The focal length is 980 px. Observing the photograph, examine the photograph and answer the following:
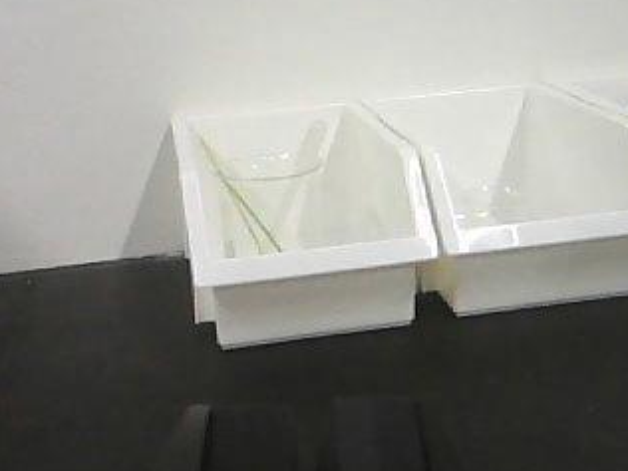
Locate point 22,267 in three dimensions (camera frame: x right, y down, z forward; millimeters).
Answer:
(-240, 26, 806)

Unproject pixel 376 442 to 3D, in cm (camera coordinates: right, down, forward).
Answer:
(0.7, 2.2, 10.4)

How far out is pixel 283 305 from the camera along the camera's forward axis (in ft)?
2.042

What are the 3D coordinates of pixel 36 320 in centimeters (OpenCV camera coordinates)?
(-19.8, 6.1, 69.9)

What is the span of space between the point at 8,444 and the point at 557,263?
359 mm

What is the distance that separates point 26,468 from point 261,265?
177mm

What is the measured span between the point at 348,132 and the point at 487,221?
151 millimetres

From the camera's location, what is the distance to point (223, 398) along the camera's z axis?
567 millimetres

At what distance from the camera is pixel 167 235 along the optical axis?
0.821 m

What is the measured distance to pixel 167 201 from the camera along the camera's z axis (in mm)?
812

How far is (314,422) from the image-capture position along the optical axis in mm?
532

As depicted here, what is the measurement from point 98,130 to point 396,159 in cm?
26.6

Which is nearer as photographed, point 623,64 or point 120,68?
point 120,68

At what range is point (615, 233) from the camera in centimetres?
63.0

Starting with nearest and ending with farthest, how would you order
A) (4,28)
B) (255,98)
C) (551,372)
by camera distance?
(551,372) → (4,28) → (255,98)

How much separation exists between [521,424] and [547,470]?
4.5cm

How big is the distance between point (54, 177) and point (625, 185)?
43.7 centimetres

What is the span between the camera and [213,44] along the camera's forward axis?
77.8 cm

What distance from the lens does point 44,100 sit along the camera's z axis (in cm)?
76.8

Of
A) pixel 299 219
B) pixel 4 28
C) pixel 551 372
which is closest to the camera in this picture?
pixel 551 372

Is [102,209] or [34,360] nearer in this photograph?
[34,360]

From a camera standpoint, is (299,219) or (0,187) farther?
(0,187)

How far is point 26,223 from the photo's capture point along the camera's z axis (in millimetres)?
796
